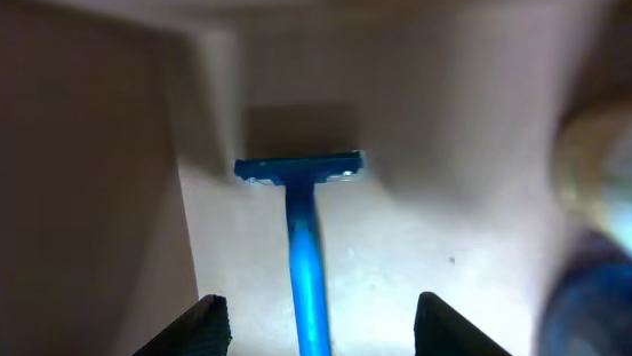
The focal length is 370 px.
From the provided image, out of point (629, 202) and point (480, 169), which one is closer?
point (629, 202)

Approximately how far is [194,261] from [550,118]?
13.1 cm

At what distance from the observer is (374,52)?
117 millimetres

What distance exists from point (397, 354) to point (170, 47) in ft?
0.45

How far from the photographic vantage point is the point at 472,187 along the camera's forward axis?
12.5 centimetres

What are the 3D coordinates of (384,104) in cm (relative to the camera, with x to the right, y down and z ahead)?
(2.2, -2.4, 12.0)

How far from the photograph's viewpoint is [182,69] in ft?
0.40

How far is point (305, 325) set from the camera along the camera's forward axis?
0.437 ft

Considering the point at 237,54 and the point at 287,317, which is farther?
the point at 287,317

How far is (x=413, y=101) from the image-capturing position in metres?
0.12

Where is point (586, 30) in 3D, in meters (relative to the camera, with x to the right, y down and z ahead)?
(0.081, -0.044, 0.111)

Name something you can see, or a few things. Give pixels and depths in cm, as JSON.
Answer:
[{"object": "box floor", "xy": [434, 250], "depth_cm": 13.1}, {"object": "blurred bottle", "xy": [618, 192], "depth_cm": 9.3}]

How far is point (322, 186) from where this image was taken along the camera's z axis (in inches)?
5.04

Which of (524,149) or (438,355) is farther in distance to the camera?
(524,149)

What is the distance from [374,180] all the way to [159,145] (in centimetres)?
7.1

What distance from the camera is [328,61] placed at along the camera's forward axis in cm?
11.8

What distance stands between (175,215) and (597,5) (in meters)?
0.15

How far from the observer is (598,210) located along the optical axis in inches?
4.05
